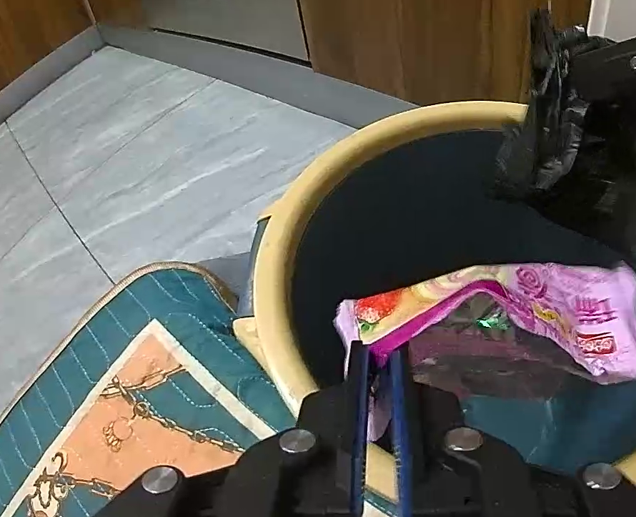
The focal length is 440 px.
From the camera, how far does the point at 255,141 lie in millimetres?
740

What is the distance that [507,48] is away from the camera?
1.301 feet

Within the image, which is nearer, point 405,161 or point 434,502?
point 434,502

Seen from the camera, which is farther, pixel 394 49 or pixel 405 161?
pixel 394 49

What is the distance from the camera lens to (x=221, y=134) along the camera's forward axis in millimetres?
773

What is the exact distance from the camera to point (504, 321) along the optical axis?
123 mm

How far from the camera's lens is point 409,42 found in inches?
19.12

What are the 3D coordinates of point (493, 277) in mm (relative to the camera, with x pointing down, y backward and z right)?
(6, -125, 53)

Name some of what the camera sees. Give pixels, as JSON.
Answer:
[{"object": "pink wrapper", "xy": [532, 325]}]

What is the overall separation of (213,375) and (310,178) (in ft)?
0.409

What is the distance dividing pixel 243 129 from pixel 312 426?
2.451 feet

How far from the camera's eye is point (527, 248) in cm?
33.6

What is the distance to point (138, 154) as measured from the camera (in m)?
0.797

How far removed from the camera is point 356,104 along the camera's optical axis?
2.146 ft

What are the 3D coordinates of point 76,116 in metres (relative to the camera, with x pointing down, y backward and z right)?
(-0.360, -0.989, -0.646)

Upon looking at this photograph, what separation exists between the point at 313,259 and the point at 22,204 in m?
0.862

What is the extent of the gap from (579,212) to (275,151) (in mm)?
598

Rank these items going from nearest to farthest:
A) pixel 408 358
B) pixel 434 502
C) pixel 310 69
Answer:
pixel 434 502, pixel 408 358, pixel 310 69
